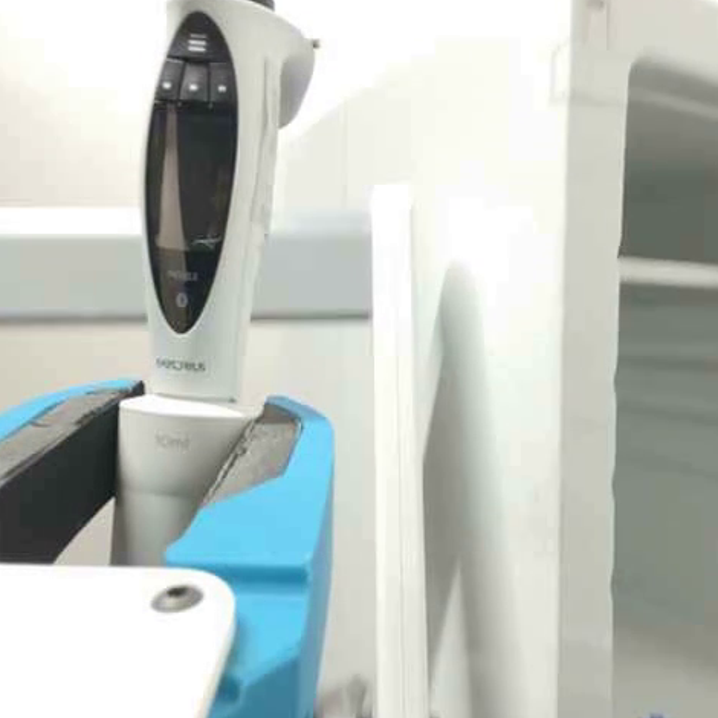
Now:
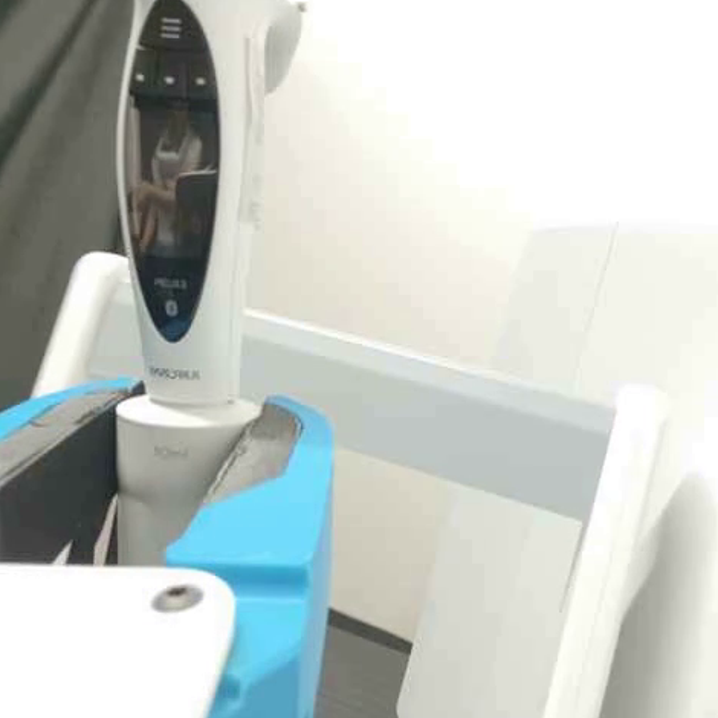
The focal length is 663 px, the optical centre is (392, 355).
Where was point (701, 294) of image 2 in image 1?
[421, 119]
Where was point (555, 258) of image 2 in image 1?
[306, 161]
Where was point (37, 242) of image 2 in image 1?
out of view
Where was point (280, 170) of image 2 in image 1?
[15, 189]
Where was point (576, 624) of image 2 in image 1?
[382, 397]
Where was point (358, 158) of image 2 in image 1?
[101, 160]
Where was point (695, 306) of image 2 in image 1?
[420, 131]
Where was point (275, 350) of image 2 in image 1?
[23, 239]
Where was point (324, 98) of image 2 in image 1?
[47, 106]
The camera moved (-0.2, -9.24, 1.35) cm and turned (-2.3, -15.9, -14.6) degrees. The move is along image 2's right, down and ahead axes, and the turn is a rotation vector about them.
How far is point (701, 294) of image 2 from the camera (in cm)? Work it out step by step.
Match in image 1: (421, 119)
Lens distortion: small
Corrected for the turn = (421, 119) rotated by (2.3, 15.9, 14.6) degrees = (682, 113)
Parallax in y = 113 - 294 = -181 px
Pixels from centre = 113 - 355 = -242 px
Depth = (focal length * move down - pixels from centre * move ahead) / parallax = (663 * (-9.24) - (-242) * 1.35) / (-181) = (-6126.12 - (-326.7)) / (-181) = -5799.42 / (-181) = 32.0 cm
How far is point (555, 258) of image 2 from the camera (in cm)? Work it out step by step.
Match in image 1: (306, 161)
Lens distortion: small
Corrected for the turn = (306, 161) rotated by (2.3, 15.9, 14.6) degrees = (546, 137)
Parallax in y = 137 - 258 = -121 px
Pixels from centre = 137 - 355 = -218 px
Depth = (focal length * move down - pixels from centre * move ahead) / parallax = (663 * (-9.24) - (-218) * 1.35) / (-121) = (-6126.12 - (-294.3)) / (-121) = -5831.82 / (-121) = 48.2 cm
